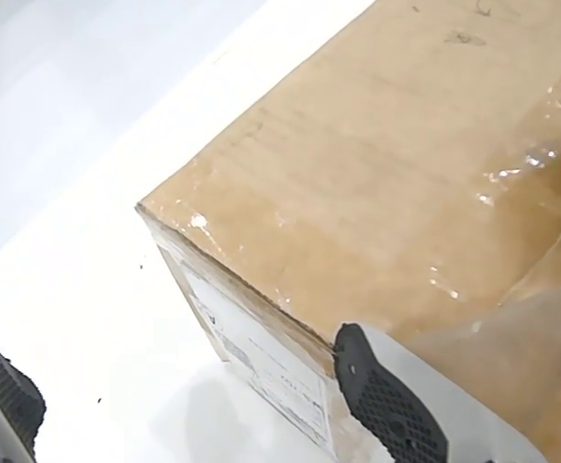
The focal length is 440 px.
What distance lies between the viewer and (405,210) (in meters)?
0.153

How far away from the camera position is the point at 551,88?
0.599ft

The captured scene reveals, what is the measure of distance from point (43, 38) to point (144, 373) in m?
2.153

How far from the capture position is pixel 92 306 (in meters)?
0.323

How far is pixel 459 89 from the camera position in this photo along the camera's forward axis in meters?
0.185

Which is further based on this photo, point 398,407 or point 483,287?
point 483,287

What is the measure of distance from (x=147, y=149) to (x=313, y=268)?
0.326 metres

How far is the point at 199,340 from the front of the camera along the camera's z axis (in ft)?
0.983

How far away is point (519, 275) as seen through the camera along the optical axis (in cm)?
13.9

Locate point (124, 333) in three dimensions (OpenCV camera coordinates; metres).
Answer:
(-0.114, 0.074, 0.307)

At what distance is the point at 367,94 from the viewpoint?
18.7 centimetres

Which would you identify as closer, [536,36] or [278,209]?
[278,209]

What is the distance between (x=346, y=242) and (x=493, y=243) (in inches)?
1.70

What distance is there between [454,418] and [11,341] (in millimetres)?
336

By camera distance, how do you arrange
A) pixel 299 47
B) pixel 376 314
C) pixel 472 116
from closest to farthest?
pixel 376 314 < pixel 472 116 < pixel 299 47

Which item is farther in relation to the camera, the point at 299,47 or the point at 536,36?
the point at 299,47

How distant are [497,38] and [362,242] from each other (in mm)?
116

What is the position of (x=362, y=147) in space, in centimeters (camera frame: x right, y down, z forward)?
(2.9, -3.0, 17.1)

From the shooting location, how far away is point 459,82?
187 millimetres

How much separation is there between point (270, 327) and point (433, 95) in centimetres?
10.8

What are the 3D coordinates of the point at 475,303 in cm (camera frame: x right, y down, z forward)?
(5.5, 2.1, 13.5)

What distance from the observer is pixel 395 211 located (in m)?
0.153

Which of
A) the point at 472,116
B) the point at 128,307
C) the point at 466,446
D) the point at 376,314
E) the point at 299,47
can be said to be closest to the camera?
the point at 466,446
